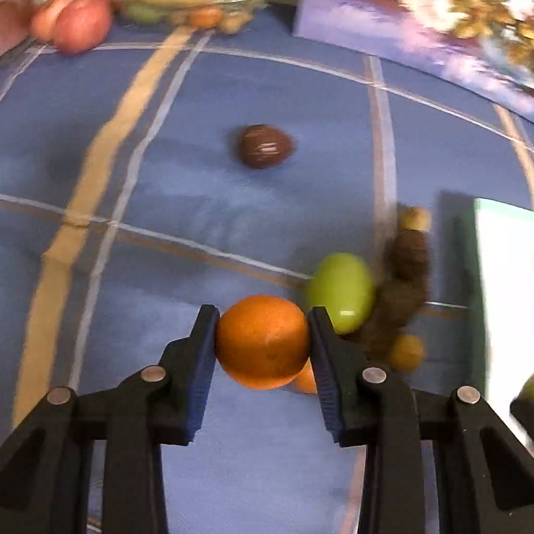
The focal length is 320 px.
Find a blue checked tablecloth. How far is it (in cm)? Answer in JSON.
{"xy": [149, 227], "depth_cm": 21.5}
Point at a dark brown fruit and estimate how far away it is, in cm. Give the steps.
Location: (264, 144)
Opposite edges: (234, 147), (295, 147)
Span in the image = 295 - 234 = 61 px
True span ≈ 4.7 cm
Distance from the camera = focal length · true span / span in the image = 320 · 4.7 / 61 = 24.7 cm
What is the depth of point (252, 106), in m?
0.272
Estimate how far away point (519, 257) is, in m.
0.230
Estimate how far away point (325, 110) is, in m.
0.277
